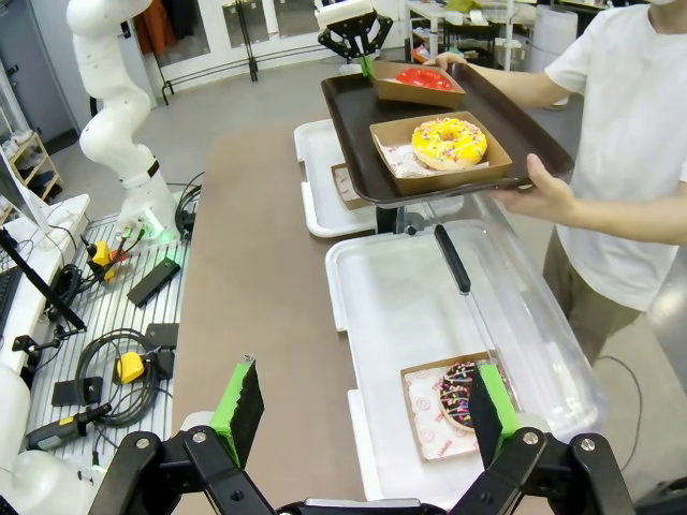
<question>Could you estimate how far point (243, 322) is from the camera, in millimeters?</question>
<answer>618 mm</answer>
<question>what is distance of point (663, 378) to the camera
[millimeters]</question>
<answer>1168 mm</answer>
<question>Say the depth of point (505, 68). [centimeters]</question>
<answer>276.2 cm</answer>
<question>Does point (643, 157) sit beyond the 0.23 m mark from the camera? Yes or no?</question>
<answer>yes</answer>
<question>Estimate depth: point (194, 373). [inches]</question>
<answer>22.2 in</answer>
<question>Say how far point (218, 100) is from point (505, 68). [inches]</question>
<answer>102.6 in</answer>
